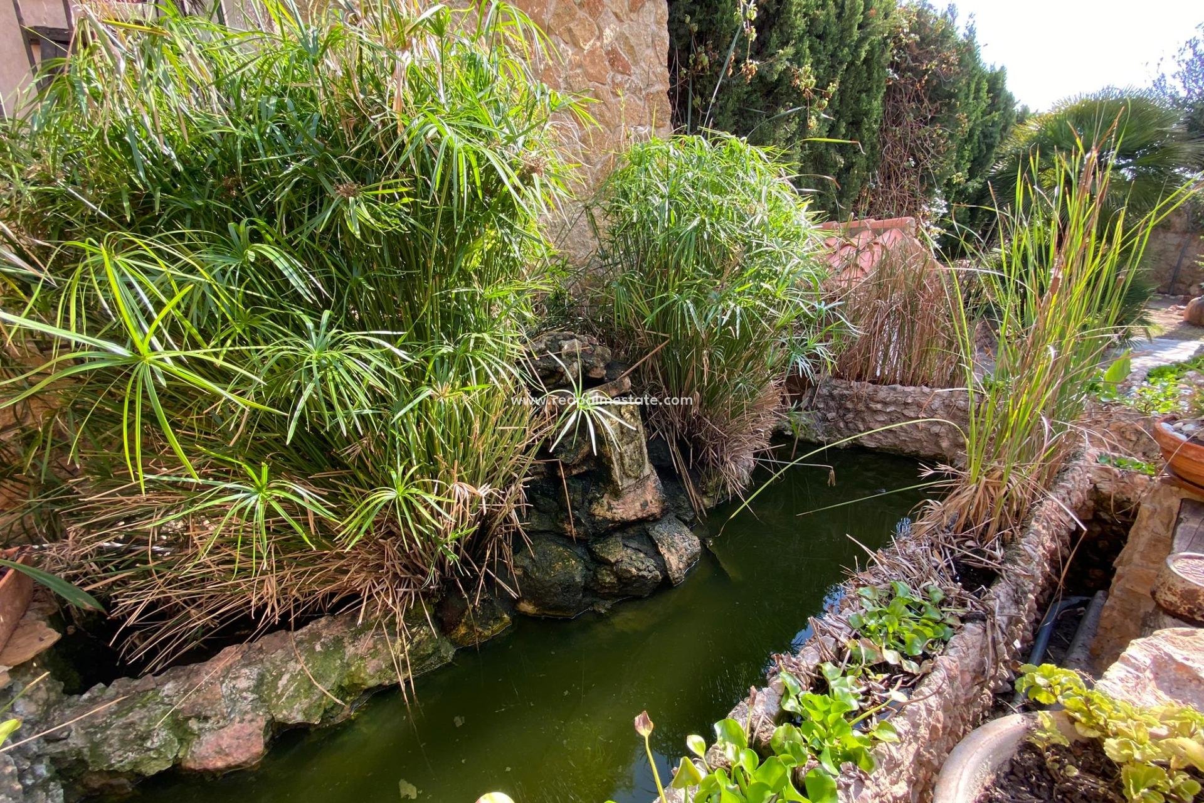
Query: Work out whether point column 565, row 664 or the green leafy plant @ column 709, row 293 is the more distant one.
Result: green leafy plant @ column 709, row 293
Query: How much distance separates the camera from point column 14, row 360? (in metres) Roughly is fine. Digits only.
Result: 1.6
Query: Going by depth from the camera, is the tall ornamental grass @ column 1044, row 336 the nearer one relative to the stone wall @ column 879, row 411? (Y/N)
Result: Y
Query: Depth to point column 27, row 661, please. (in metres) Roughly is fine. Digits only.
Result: 1.7
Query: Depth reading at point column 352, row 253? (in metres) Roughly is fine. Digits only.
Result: 1.6
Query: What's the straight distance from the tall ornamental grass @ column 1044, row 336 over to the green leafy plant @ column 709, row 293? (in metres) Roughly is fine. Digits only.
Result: 1.1
